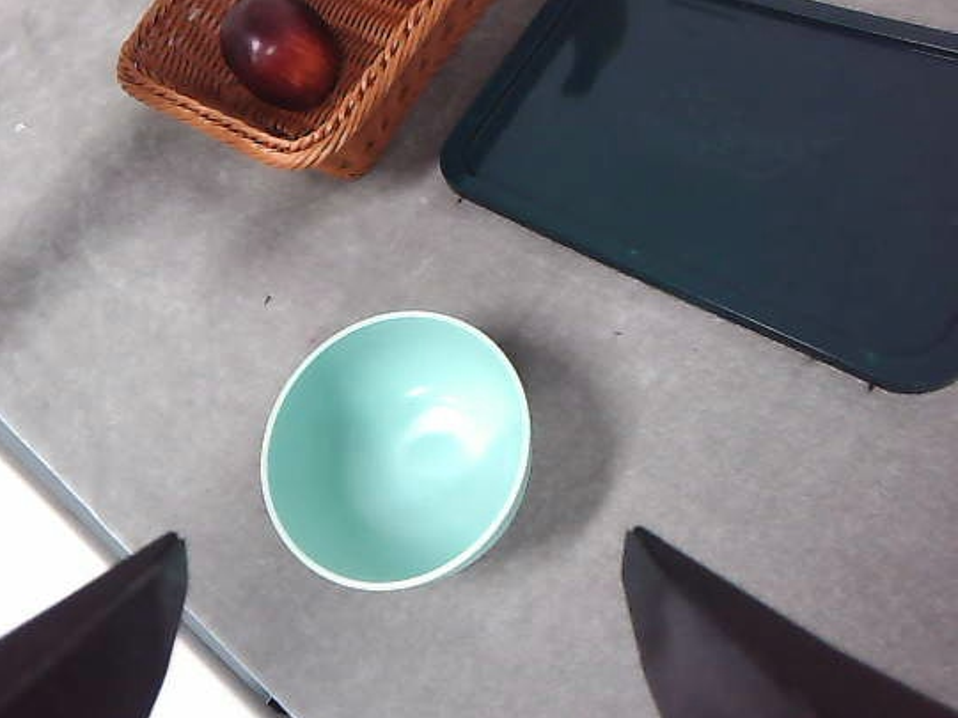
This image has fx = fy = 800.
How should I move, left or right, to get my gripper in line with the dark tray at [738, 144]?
Compared with the jaws, the dark tray at [738, 144] is off to the right.
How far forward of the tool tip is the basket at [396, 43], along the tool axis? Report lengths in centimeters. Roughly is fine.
Looking down the gripper's axis, the fingertips are behind the basket at [396, 43] by 33 cm.
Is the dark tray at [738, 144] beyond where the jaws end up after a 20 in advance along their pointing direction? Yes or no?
no
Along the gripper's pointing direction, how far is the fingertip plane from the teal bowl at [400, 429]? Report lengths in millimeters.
The approach-axis offset between the TCP and the teal bowl at [400, 429] is 248 mm.
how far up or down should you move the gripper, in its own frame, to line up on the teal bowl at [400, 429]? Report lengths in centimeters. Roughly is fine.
The TCP, moving up or down in the gripper's own frame to center on the teal bowl at [400, 429], needs to go 10 cm down.
